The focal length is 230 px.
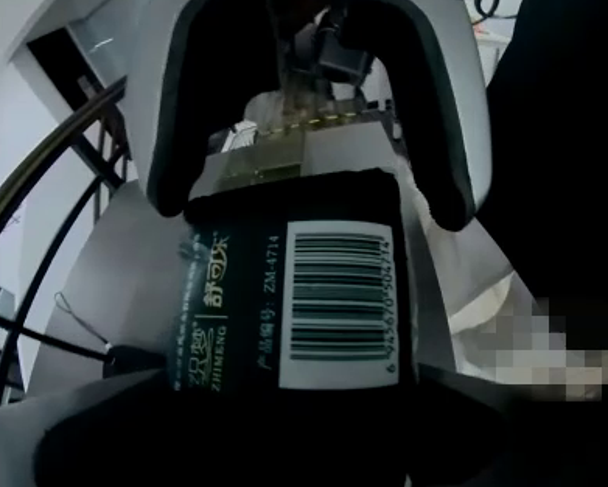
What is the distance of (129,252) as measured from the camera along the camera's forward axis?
447mm

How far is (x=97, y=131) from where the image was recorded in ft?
6.18

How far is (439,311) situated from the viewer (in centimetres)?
26.6

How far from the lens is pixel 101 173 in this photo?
683 mm

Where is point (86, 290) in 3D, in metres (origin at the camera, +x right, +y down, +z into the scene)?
(-0.507, 0.104, 0.409)

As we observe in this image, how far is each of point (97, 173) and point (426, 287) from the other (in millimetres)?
1061

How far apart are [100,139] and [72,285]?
2542 mm

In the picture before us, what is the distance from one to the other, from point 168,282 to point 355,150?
1.522ft

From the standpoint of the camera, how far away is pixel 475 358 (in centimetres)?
47.6

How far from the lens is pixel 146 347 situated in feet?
0.99

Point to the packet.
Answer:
(302, 308)

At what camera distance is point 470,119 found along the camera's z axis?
0.221 feet

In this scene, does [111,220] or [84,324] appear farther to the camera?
[111,220]

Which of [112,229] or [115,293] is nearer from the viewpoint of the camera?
[115,293]

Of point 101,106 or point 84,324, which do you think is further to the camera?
point 101,106

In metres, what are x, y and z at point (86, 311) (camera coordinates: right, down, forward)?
(-0.468, 0.144, 0.370)

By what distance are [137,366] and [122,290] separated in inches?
7.40

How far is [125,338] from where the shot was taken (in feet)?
1.04
